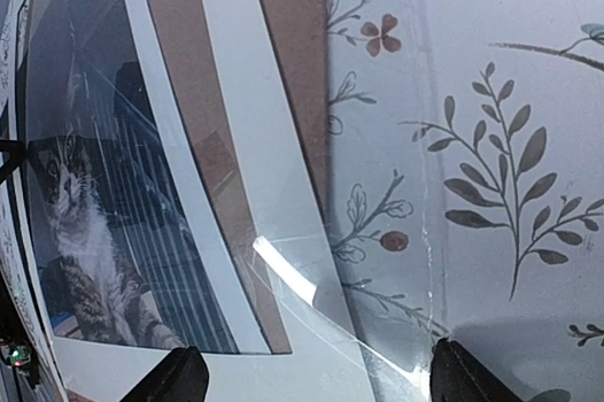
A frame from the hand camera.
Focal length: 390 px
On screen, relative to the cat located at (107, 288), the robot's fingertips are lower.
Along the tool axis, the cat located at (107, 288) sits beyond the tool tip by 3.1 inches.
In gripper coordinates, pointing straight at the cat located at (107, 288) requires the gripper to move down.
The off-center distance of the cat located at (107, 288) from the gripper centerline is 4.4 inches left.
